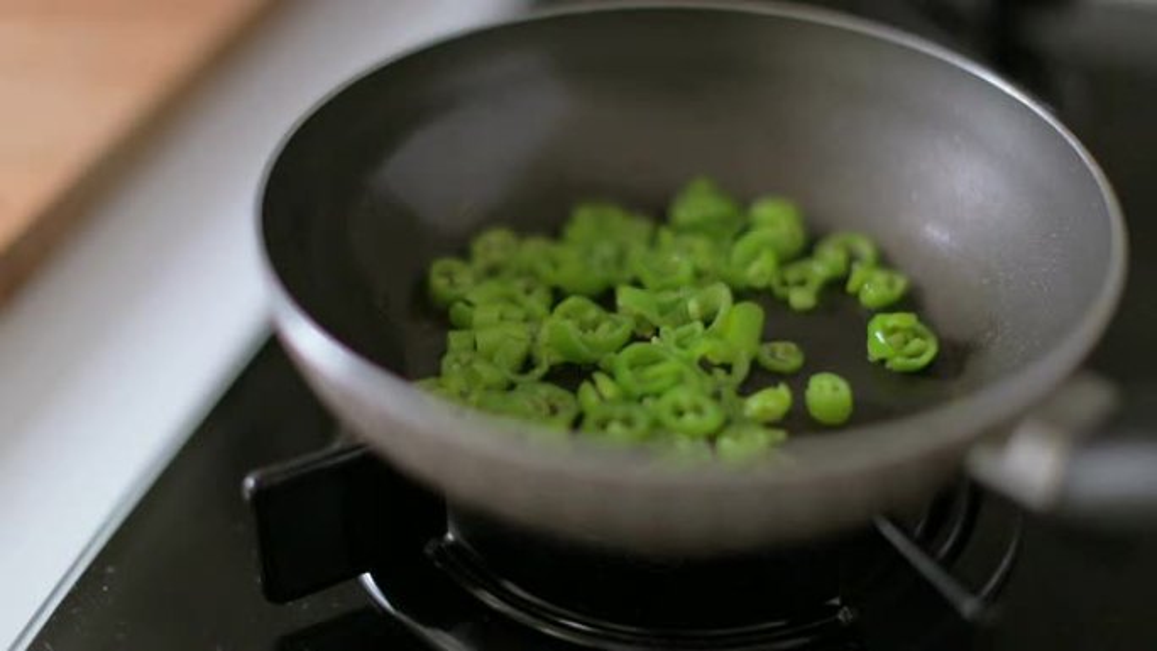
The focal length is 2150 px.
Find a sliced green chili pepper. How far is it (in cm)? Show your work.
Pixel: (582, 332)
Endpoints: (538, 335), (630, 328)
Span in pixels = sqrt((630 - 538)^2 + (335 - 328)^2) = 92 px
True span ≈ 2.6 cm
Depth = focal length * true span / span in pixels = 2150 * 2.6 / 92 = 60.8 cm
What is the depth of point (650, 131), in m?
0.68
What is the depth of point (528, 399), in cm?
58.4
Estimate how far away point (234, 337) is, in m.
0.65
